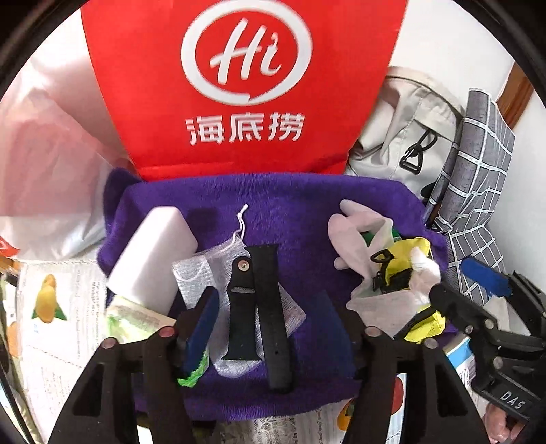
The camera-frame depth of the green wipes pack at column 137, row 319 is 4.2 inches.
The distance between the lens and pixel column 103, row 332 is 5.7 inches.
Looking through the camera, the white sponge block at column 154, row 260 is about 5.2 inches away.
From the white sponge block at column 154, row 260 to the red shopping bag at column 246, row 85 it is 5.5 inches.
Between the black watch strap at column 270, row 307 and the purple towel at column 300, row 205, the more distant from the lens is the purple towel.
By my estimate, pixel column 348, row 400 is 5.7 inches from the camera.
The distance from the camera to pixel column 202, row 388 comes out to 5.2 inches.
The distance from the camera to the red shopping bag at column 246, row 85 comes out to 4.6 inches.
